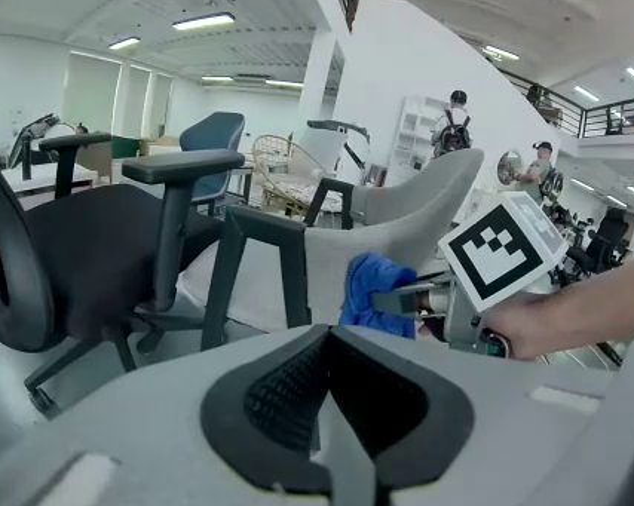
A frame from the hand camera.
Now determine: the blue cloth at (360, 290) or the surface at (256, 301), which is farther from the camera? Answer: The surface at (256, 301)
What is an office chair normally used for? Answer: Sitting at a desk
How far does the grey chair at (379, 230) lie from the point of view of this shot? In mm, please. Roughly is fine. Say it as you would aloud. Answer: Two hundred sixty-three millimetres
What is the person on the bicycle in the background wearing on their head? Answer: Nobody is seen riding a bicycle; the people in the background are on foot, and they are wearing caps.
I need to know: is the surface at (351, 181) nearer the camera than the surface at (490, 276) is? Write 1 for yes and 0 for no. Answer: 0
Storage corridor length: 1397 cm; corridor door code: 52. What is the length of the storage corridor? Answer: The storage corridor is 1397 cm long.
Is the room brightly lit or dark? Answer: The room is brightly lit.
